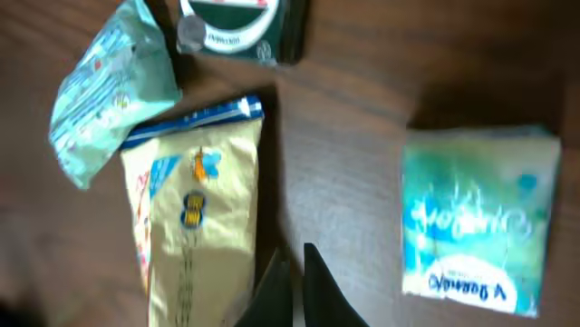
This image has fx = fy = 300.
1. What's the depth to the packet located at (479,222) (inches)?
4.4 in
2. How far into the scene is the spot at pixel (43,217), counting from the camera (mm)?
317 mm
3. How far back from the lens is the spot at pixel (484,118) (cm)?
13.0 cm
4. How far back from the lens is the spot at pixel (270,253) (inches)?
7.8 in
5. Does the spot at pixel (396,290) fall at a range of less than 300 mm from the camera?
Yes
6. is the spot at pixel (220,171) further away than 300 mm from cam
No
